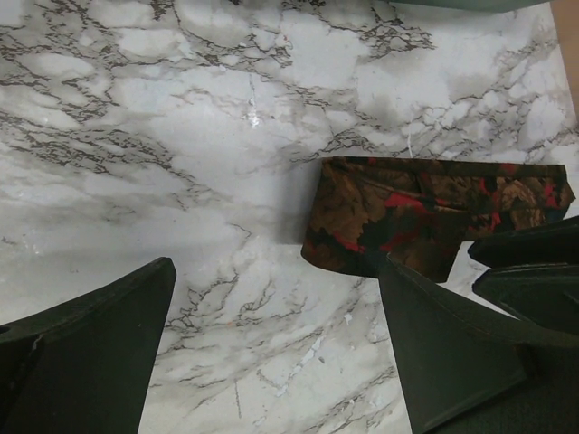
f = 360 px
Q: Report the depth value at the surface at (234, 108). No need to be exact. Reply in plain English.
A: The range from the camera to the surface at (234, 108) is 20 centimeters.
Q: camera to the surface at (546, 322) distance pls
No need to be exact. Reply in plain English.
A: The distance between the lens and the surface at (546, 322) is 17 centimeters.
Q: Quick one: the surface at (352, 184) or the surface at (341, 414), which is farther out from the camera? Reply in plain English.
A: Checking the surface at (341, 414) against the surface at (352, 184), the farther from the camera turns out to be the surface at (341, 414).
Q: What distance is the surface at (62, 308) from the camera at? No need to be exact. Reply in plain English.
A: Looking through the camera, the surface at (62, 308) is about 9 centimeters away.
